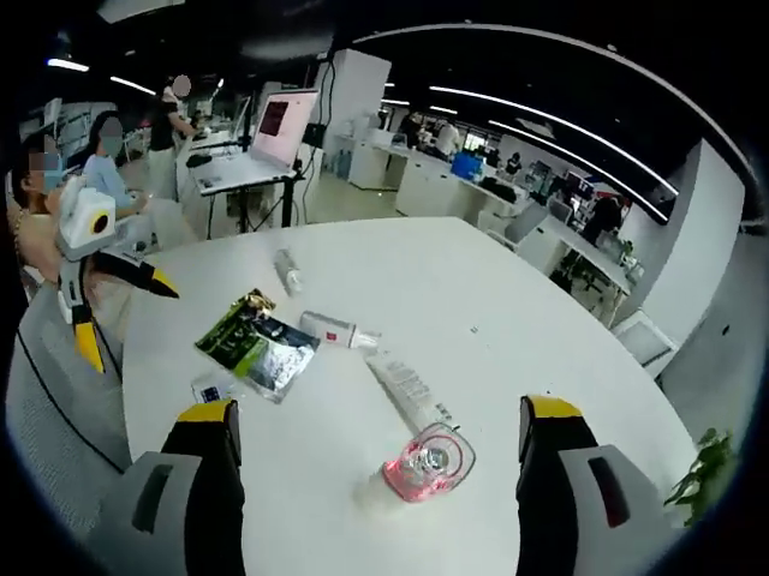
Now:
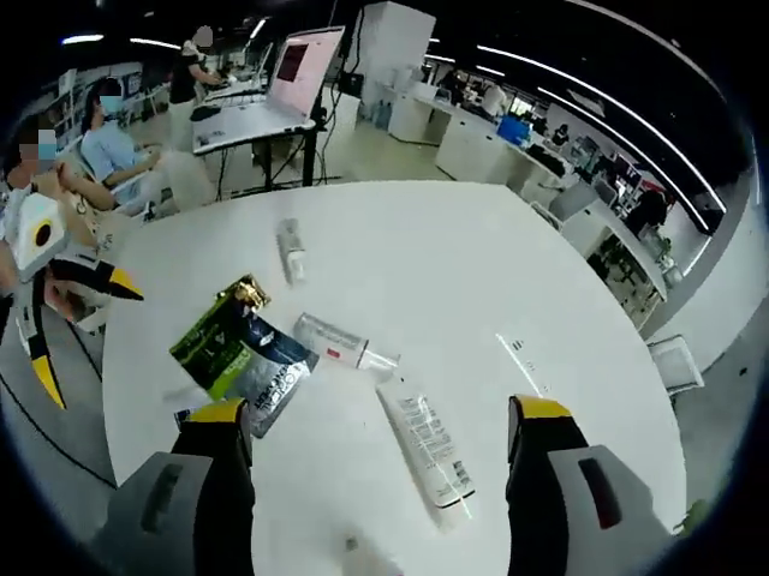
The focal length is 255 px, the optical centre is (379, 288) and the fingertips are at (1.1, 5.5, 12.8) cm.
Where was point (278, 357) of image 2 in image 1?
[287, 343]
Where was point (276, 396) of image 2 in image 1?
[290, 370]
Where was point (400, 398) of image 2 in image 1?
[387, 364]
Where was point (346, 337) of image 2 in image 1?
[340, 324]
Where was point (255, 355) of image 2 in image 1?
[269, 342]
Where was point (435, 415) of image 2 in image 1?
[414, 373]
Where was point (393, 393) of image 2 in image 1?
[380, 362]
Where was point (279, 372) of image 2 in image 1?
[290, 353]
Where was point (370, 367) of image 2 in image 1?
[360, 346]
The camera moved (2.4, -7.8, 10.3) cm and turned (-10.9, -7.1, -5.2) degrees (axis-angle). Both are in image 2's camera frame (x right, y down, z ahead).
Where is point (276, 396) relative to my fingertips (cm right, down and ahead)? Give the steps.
Same point in image 1: (290, 370)
Lens distortion: too large to triangulate
Estimated depth ≈ 23.8 cm
Right of the camera ≈ -10.9 cm
Down from the camera ≈ 11.5 cm
Offset = (right, down, depth) − fingertips = (-10.9, 11.5, 23.8) − (1.1, 5.5, 12.8) = (-12.0, 6.0, 11.0) cm
If I closed now, would that point be between the fingertips? no
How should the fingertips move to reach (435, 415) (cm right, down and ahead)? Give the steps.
Same point in image 1: (414, 373)
Lens distortion: too large to triangulate
Estimated depth ≈ 24.6 cm
Right of the camera ≈ 6.1 cm
Down from the camera ≈ 13.8 cm
Offset = (right, down, depth) − fingertips = (6.1, 13.8, 24.6) − (1.1, 5.5, 12.8) = (5.0, 8.3, 11.8) cm
If I closed now, would that point be between the fingertips? no
